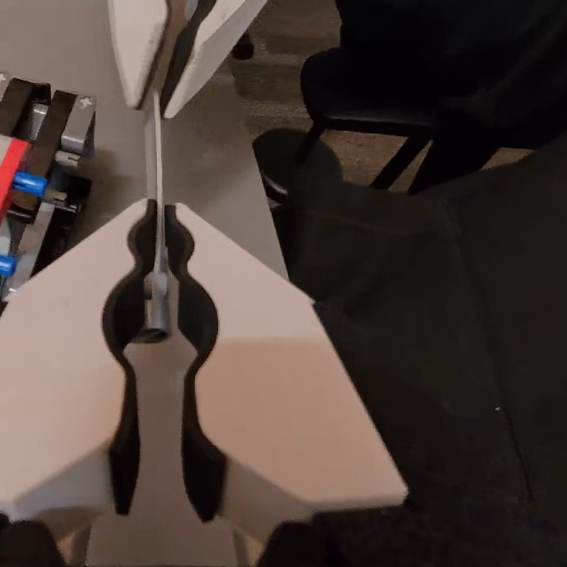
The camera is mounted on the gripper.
Question: the depth at the spot at pixel (246, 304), in mm? Number only.
Answer: 98

Question: Less than 100 mm between the lens and the spot at pixel (365, 415)? True or false?
Answer: true

Question: How much distance separates the camera from the spot at pixel (311, 166), in mm? Number only.
Answer: 1310

Question: how far away is the spot at pixel (316, 71) from the camera in this shot
Use mm. Number only.
Answer: 393

Question: Estimate the distance between the camera and the spot at pixel (290, 338). Use mm. Number only.
Answer: 92

